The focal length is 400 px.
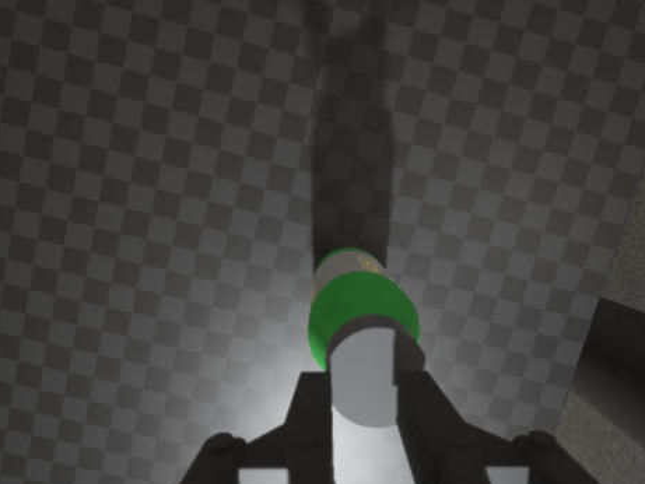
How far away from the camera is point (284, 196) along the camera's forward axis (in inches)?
9.12

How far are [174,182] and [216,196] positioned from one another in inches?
0.98

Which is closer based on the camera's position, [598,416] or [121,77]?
[121,77]

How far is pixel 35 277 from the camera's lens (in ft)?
0.779

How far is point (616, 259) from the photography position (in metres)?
0.704

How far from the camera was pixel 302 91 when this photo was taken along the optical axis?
0.225 metres

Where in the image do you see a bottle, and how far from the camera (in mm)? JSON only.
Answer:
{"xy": [363, 339], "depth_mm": 111}

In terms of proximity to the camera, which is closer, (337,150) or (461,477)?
(461,477)

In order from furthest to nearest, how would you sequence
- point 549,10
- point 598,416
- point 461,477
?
point 598,416 → point 549,10 → point 461,477

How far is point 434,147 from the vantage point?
22.8cm

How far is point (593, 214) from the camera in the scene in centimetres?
23.3

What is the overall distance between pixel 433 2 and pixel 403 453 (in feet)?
0.878

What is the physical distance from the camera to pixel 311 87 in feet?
0.737

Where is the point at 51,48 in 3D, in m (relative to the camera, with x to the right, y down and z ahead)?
(-0.148, -0.105, 0.223)

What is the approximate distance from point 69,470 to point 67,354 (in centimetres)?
7.5

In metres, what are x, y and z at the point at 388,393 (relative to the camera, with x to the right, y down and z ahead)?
(0.019, 0.043, 0.113)

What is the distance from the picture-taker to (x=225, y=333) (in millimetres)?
241

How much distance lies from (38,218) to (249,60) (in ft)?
0.493
